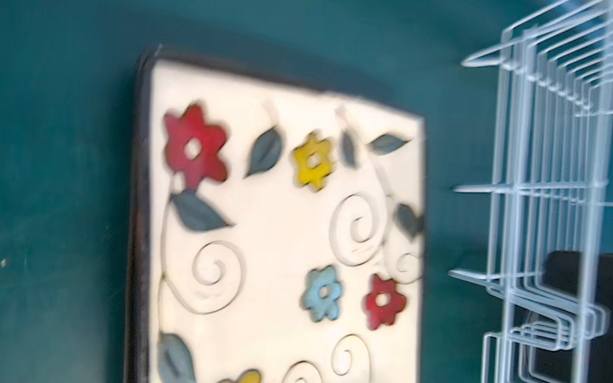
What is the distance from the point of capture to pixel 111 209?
18.3 centimetres

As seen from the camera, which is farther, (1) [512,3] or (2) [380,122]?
(1) [512,3]

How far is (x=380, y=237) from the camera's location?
0.940ft

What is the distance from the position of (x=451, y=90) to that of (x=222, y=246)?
0.267 meters

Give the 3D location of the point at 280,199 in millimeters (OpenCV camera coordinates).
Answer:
(-17, 6, 232)

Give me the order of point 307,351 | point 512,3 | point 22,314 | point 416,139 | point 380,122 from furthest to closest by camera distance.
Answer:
point 512,3, point 416,139, point 380,122, point 307,351, point 22,314

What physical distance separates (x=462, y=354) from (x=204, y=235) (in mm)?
320

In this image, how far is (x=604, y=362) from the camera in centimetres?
38.4

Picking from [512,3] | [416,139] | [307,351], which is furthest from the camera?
[512,3]

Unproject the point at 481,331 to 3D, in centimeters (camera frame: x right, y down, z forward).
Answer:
(18.2, 14.0, 42.2)

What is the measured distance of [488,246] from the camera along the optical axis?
16.60 inches

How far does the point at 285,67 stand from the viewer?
0.254 metres

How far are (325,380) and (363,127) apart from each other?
0.530 ft

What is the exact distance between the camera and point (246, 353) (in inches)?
8.46

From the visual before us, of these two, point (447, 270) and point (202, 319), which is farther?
point (447, 270)

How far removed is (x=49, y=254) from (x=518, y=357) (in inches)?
18.32

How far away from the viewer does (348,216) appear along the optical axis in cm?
26.8

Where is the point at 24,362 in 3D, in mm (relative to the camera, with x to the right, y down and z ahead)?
(-132, 75, 159)

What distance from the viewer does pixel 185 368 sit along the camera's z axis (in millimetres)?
186

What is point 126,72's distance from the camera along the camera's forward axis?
0.188 m

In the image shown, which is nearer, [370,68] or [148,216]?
[148,216]

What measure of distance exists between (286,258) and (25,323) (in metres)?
0.141

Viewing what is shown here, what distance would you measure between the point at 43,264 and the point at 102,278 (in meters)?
0.028
